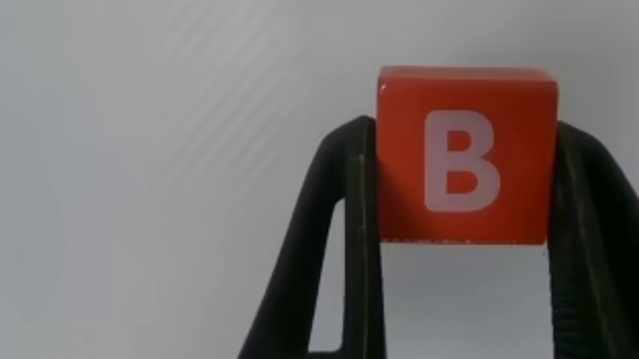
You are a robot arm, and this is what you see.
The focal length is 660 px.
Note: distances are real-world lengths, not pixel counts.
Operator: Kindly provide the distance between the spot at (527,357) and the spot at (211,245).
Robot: roughly 0.112 metres
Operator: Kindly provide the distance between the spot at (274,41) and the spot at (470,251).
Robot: roughly 0.090 metres
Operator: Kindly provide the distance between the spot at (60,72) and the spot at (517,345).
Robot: roughly 0.168 metres
